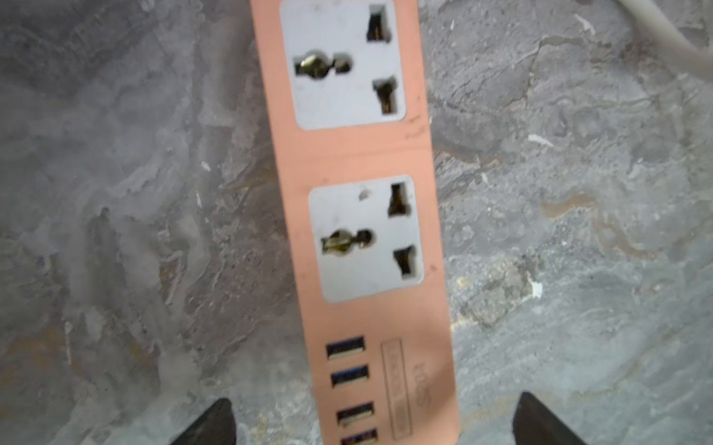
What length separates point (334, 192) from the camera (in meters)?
0.090

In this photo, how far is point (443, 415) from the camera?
0.100 metres

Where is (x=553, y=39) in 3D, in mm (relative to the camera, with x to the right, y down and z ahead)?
(88, -76, 136)

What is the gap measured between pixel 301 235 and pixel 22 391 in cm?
11.4

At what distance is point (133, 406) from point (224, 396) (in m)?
0.031

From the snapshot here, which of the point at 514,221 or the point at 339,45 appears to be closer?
the point at 339,45

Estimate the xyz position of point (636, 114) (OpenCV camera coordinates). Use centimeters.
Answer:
(13.6, -4.9, 14.5)

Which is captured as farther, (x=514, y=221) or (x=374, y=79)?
(x=514, y=221)

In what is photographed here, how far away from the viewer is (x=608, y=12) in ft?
0.457

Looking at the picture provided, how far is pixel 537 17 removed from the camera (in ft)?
0.439

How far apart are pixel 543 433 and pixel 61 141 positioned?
0.164 m

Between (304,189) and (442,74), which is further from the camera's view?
(442,74)

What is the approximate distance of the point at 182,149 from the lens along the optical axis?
11.6 cm

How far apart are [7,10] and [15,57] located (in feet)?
0.043

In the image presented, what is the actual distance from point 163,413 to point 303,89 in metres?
0.121

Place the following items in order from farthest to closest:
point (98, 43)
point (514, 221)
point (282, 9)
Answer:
point (514, 221), point (98, 43), point (282, 9)

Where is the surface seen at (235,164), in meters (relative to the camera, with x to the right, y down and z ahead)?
(-0.044, -0.020, 0.119)

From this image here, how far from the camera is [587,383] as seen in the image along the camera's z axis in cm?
15.1

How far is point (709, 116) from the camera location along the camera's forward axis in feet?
0.501

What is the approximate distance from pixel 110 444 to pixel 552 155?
20.9cm

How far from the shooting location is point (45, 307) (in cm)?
11.3

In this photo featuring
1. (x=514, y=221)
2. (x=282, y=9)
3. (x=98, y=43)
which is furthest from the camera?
(x=514, y=221)

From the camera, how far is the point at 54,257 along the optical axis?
11.2 cm
